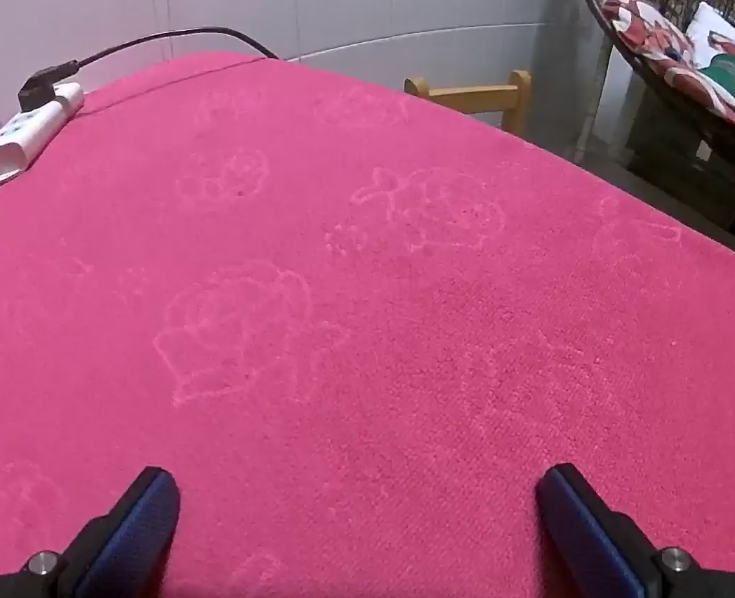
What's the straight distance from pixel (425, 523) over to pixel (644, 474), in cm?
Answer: about 7.4 centimetres
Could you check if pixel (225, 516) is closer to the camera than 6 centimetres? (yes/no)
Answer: no
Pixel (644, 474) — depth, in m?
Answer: about 0.108 metres
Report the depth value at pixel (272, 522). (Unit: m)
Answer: about 0.101 metres
